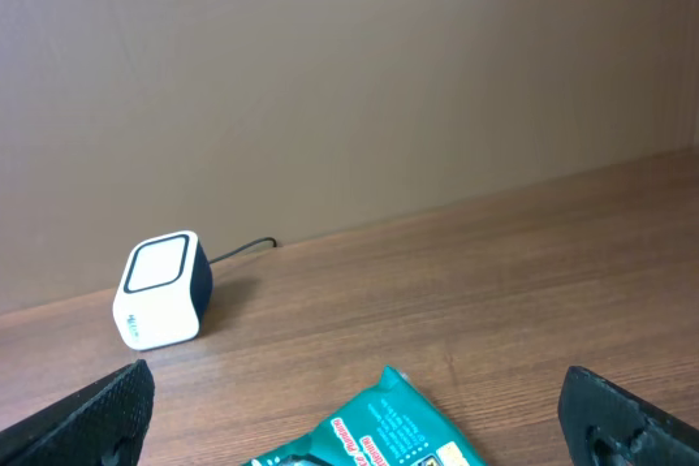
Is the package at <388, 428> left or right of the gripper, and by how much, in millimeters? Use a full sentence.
To line the gripper up with the package at <388, 428>, it needs to move 20 millimeters to the right.
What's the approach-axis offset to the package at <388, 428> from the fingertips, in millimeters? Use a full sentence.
Counting only the direction the gripper points, the package at <388, 428> is ahead of the jaw tips by 120 millimeters.
